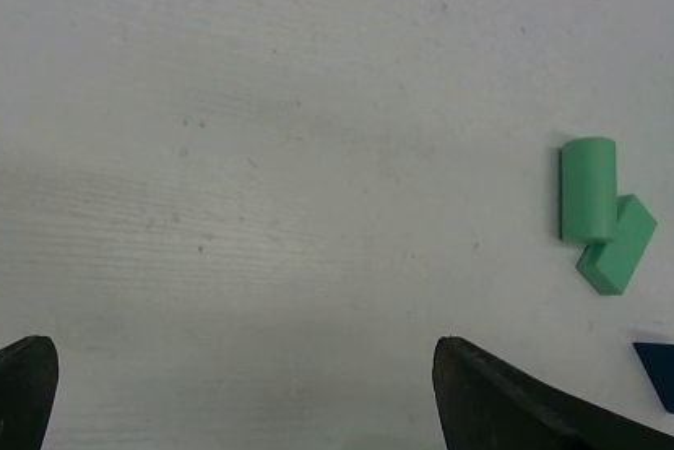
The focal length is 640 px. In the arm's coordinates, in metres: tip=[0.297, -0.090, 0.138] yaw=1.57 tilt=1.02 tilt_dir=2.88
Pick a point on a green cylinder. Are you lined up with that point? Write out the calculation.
Green cylinder: pixel (585, 161)
Spot straight below the gripper: (131, 369)
Gap right in the picture: about 0.255 m
Gap up in the picture: about 0.118 m
Picture right, in the arm's axes = (cos(yaw), sin(yaw)) = (cos(1.57), sin(1.57)) = (0.001, 1.000)
Picture up, in the arm's axes = (-sin(yaw), cos(yaw)) = (-1.000, 0.001)
Move = gap right * picture right + gap up * picture up = 0.255 * (0.001, 1.000) + 0.118 * (-1.000, 0.001) = (-0.118, 0.255) m
New position = tip + move = (0.297, -0.090) + (-0.118, 0.255) = (0.179, 0.165) m
Length of the move = sqrt((-0.118)^2 + 0.255^2) = 0.281 m
Lined up (within 0.02 m)? 0.281 >= 0.02, so no
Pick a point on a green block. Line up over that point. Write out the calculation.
Green block: pixel (608, 267)
Spot straight below the gripper: (131, 369)
Gap right in the picture: about 0.279 m
Gap up in the picture: about 0.058 m
Picture right, in the arm's axes = (cos(yaw), sin(yaw)) = (cos(1.57), sin(1.57)) = (0.001, 1.000)
Picture up, in the arm's axes = (-sin(yaw), cos(yaw)) = (-1.000, 0.001)
Move = gap right * picture right + gap up * picture up = 0.279 * (0.001, 1.000) + 0.058 * (-1.000, 0.001) = (-0.058, 0.279) m
New position = tip + move = (0.297, -0.090) + (-0.058, 0.279) = (0.239, 0.189) m
Length of the move = sqrt((-0.058)^2 + 0.279^2) = 0.285 m
Lined up already (within 0.02 m)? 0.285 >= 0.02, so no
